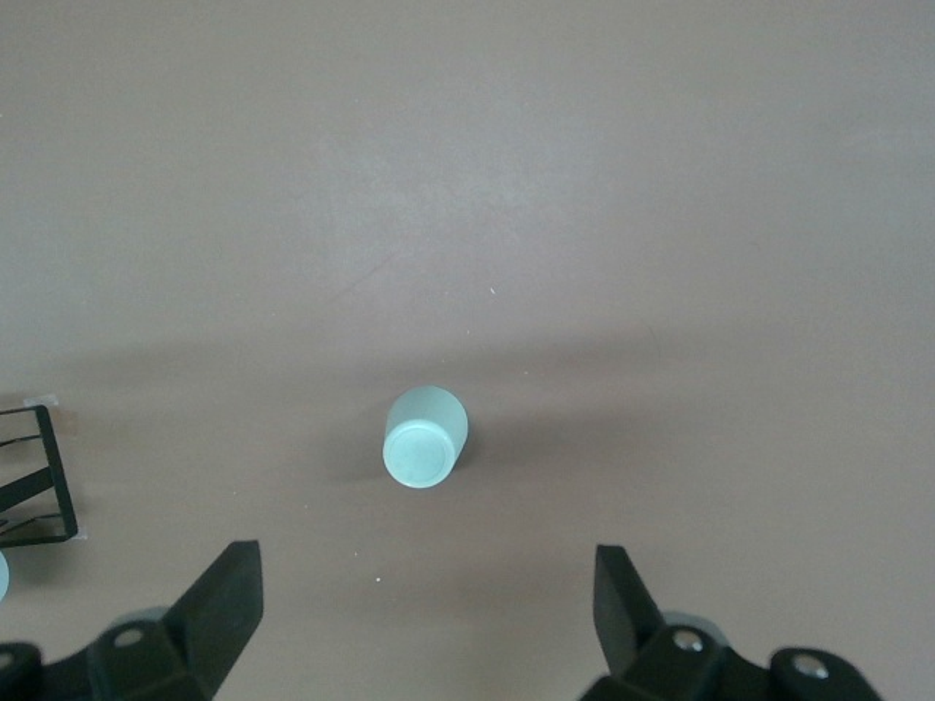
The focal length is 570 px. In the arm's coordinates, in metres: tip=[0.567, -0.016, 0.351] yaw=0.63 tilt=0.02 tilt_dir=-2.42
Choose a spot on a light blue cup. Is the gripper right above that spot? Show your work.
Light blue cup: pixel (427, 422)
Spot straight below the gripper: (463, 372)
Error right in the picture ~ -0.027 m
Error up in the picture ~ -0.026 m
Picture right, in the arm's axes = (cos(yaw), sin(yaw)) = (cos(0.63), sin(0.63)) = (0.808, 0.589)
Picture up, in the arm's axes = (-sin(yaw), cos(yaw)) = (-0.589, 0.808)
Move = error right * picture right + error up * picture up = -0.027 * (0.808, 0.589) + (-0.026) * (-0.589, 0.808) = (-0.007, -0.037) m
Target = tip + move = (0.567, -0.016) + (-0.007, -0.037) = (0.560, -0.053) m
Length of the move = sqrt((-0.007)**2 + (-0.037)**2) = 0.038 m
Lined up (within 0.02 m)? 0.038 >= 0.02, so no
